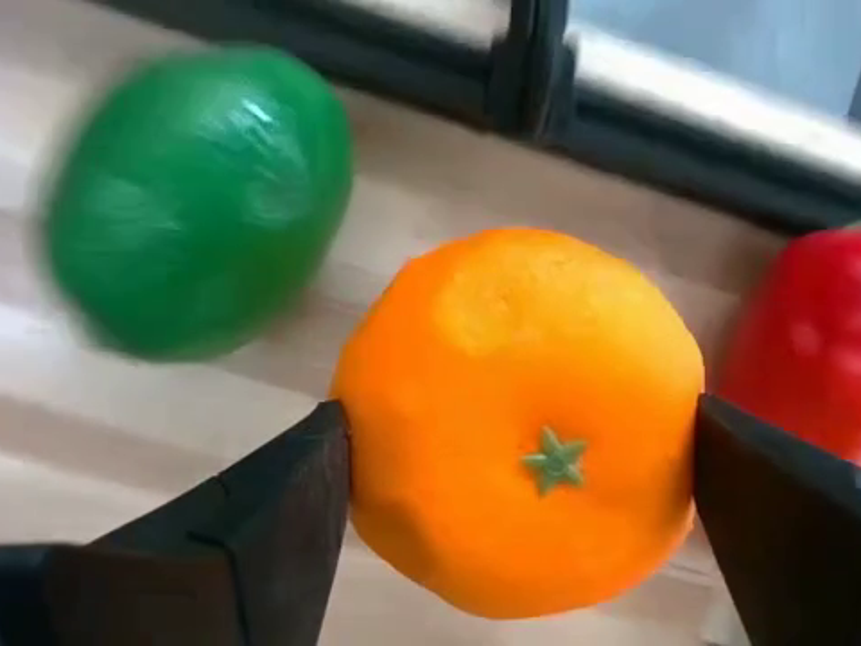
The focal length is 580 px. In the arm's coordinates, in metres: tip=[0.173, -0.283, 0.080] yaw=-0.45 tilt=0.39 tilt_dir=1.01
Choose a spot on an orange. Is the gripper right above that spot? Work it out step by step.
Orange: at (519, 422)
Where the gripper would land: (522, 421)
Offset right in the image ≈ -0.003 m
Offset up in the image ≈ 0.002 m
Image right, in the arm's axes = (cos(yaw), sin(yaw)) = (cos(-0.45), sin(-0.45)) = (0.900, -0.435)
Image up, in the arm's axes = (-sin(yaw), cos(yaw)) = (0.435, 0.900)
Move = offset right · image right + offset up · image up = -0.003 · (0.900, -0.435) + 0.002 · (0.435, 0.900) = (-0.002, 0.003) m
New position = tip + move = (0.173, -0.283) + (-0.002, 0.003) = (0.171, -0.280) m
Length of the move = √((-0.002)² + 0.003²) = 0.004 m
Lined up (within 0.02 m)? 0.004 < 0.02, so yes
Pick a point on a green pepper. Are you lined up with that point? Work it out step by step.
Green pepper: at (196, 198)
Where the gripper would land: (522, 421)
Offset right in the image ≈ -0.072 m
Offset up in the image ≈ 0.047 m
Image right, in the arm's axes = (cos(yaw), sin(yaw)) = (cos(-0.45), sin(-0.45)) = (0.900, -0.435)
Image up, in the arm's axes = (-sin(yaw), cos(yaw)) = (0.435, 0.900)
Move = offset right · image right + offset up · image up = -0.072 · (0.900, -0.435) + 0.047 · (0.435, 0.900) = (-0.044, 0.074) m
New position = tip + move = (0.173, -0.283) + (-0.044, 0.074) = (0.129, -0.209) m
Length of the move = √((-0.044)² + 0.074²) = 0.086 m
Lined up (within 0.02 m)? 0.086 ≥ 0.02, so no
